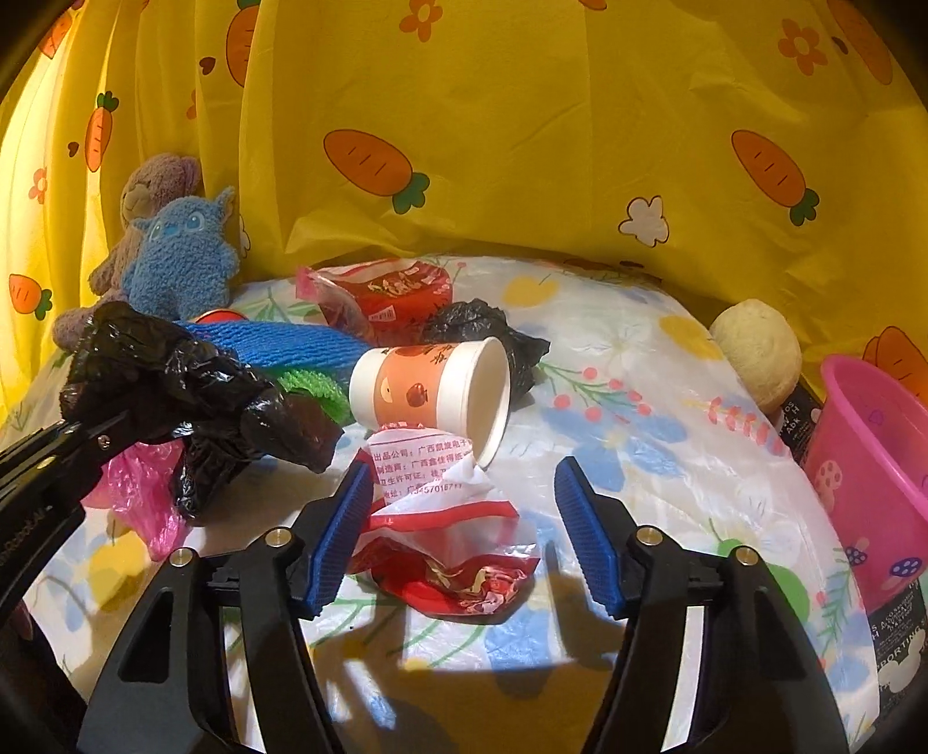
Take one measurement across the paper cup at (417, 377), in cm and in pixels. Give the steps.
Real size ≈ 9.8 cm
Endpoints: (360, 359), (508, 408)
Size in the image = √((508 - 360)² + (408 - 359)²) = 156 px
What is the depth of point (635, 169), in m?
0.29
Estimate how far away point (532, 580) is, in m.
0.15
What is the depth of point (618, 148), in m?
0.28
